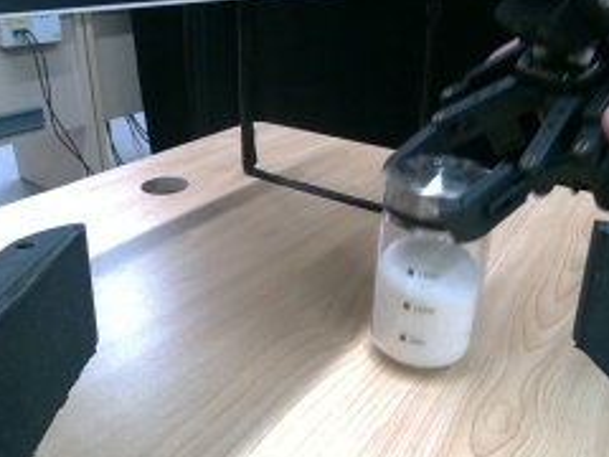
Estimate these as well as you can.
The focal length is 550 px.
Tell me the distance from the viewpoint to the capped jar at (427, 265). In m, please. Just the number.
0.336
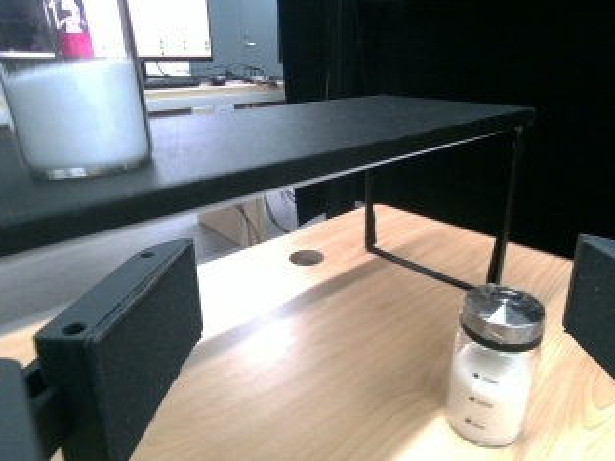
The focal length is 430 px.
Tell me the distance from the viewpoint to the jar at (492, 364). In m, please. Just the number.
0.315
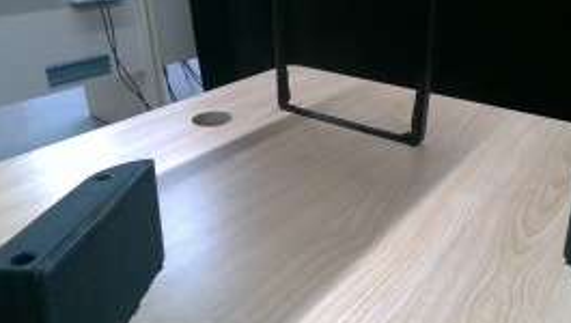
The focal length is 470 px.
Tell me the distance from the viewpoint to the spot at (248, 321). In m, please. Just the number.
0.332
